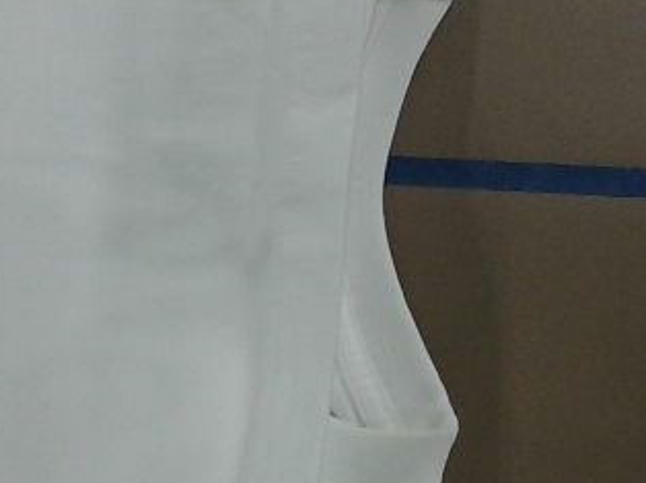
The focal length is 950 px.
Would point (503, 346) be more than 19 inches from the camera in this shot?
nope

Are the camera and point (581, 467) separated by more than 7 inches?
yep

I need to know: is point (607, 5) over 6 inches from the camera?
yep

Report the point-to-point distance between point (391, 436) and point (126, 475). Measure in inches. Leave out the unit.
3.4

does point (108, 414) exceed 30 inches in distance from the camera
nope

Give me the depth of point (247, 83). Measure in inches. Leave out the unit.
12.8

